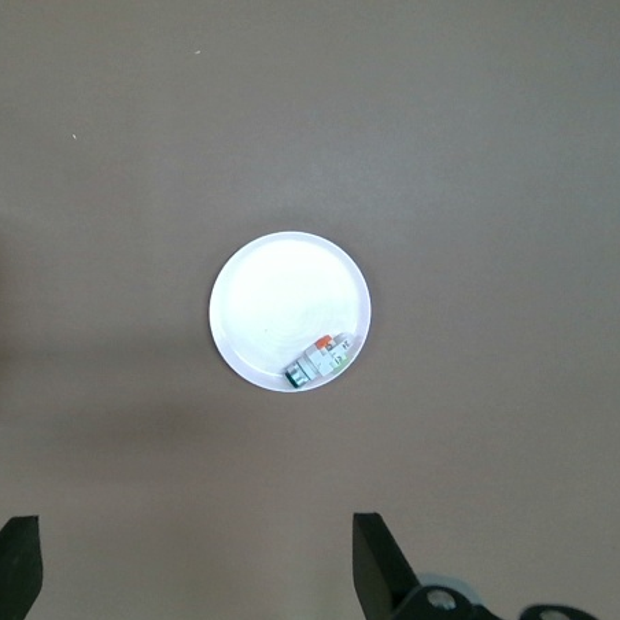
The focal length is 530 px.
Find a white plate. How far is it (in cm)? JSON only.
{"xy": [288, 288], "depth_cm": 61.8}
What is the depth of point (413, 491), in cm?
65.1
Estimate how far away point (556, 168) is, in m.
0.594
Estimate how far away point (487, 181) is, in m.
0.598
